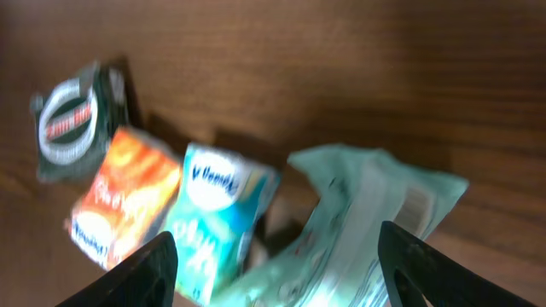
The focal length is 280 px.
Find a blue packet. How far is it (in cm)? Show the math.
Location: (217, 212)
Edges: (170, 209), (250, 242)
Apparent size = sqrt((250 - 170)**2 + (242 - 209)**2) = 87 px
Physical size ~ 4.6 cm
Distance = focal length * physical size / apparent size = 280 * 4.6 / 87 = 14.8 cm
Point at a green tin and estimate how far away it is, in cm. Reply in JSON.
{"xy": [73, 119], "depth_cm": 18.2}
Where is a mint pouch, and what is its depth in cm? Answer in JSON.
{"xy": [367, 212], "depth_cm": 12.2}
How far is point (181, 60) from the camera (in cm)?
19.3
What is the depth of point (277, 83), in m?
0.171
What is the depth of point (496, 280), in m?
0.128
